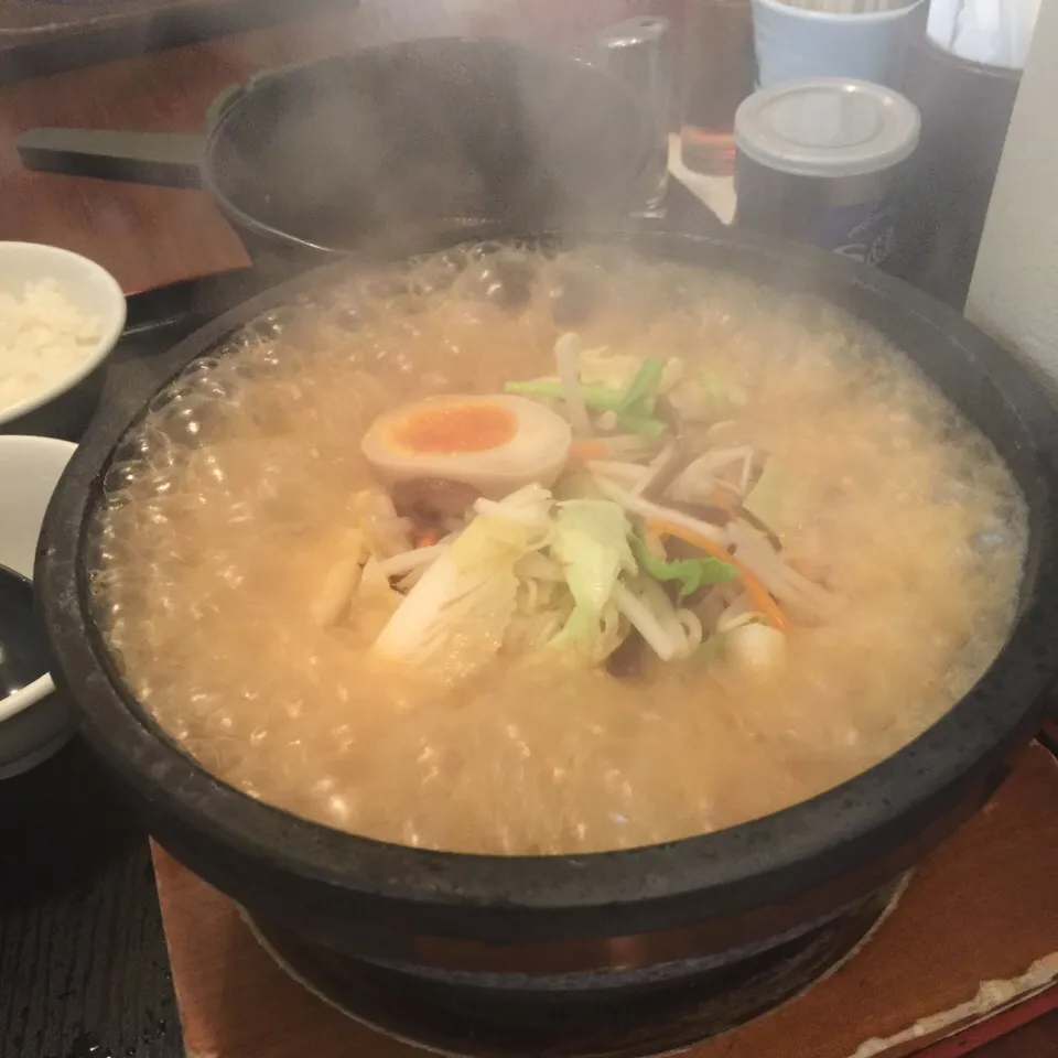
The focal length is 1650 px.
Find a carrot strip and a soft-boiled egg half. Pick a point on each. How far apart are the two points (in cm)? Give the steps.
Carrot strip: pixel (731, 559), depth ≈ 41.7 cm
Soft-boiled egg half: pixel (471, 443), depth ≈ 44.8 cm
Offset in the image plane ≈ 7.4 cm
Depth offset = 44.8 - 41.7 = 3.1 cm
Total distance = sqrt(offset in the image plane^2 + depth offset^2) = sqrt(7.4^2 + 3.1^2) = 8.0 cm
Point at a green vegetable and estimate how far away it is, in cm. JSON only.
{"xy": [611, 398], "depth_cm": 46.3}
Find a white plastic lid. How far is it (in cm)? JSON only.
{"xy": [828, 128], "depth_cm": 54.0}
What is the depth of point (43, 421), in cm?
59.6
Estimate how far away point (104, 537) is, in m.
0.42
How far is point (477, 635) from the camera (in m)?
0.40
